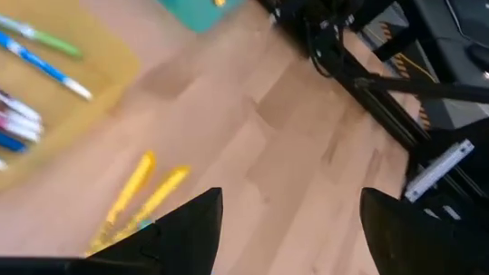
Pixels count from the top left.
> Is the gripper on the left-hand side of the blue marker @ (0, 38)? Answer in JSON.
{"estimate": false}
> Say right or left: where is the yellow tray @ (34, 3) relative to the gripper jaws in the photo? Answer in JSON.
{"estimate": "left"}
